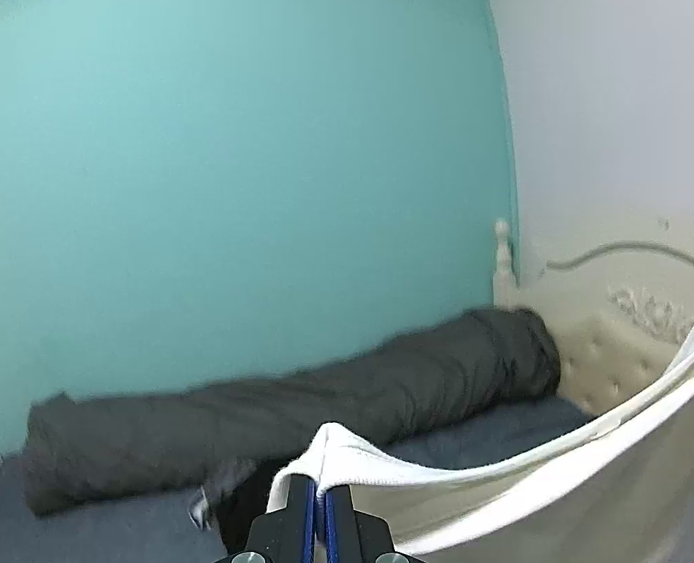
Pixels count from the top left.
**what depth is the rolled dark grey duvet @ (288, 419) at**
~115.9 cm

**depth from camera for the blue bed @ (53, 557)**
~69.1 cm

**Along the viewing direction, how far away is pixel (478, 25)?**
~127.0 cm

